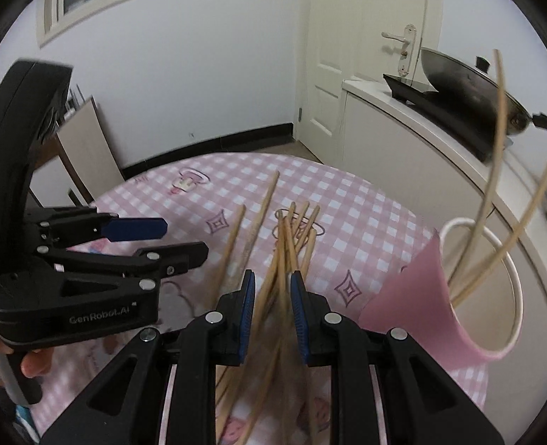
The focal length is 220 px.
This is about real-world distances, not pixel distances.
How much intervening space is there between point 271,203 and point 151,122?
1399 millimetres

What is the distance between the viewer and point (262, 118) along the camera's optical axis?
4.969ft

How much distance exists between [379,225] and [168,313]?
22.9 cm

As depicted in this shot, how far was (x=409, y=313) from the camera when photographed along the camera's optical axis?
0.087 meters

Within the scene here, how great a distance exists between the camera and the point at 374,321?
0.127 m

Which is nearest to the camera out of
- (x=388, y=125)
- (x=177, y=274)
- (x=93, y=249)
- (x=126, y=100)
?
(x=177, y=274)

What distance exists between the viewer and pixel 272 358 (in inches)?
5.53

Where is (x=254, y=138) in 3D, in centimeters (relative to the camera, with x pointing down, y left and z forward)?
(-64.9, 14.9, 160.2)

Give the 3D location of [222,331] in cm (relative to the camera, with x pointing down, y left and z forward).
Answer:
(4.0, 1.9, 7.1)

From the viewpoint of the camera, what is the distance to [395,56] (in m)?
0.603

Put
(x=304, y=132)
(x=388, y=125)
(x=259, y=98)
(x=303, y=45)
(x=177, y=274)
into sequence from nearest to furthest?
(x=177, y=274), (x=388, y=125), (x=303, y=45), (x=259, y=98), (x=304, y=132)

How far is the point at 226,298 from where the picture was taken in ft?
0.302

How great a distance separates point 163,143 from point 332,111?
3.770 feet

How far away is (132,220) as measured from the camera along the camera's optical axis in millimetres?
142

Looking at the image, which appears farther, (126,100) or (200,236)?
(126,100)

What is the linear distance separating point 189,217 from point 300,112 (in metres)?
1.534

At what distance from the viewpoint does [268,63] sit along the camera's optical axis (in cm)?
119.0

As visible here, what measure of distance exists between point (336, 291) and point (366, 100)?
387 millimetres

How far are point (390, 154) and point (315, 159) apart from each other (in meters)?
1.192

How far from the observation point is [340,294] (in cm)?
17.4

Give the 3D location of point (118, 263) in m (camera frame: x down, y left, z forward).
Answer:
(0.019, 0.070, 0.080)

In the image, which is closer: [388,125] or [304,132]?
[388,125]

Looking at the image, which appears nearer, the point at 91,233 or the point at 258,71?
the point at 91,233
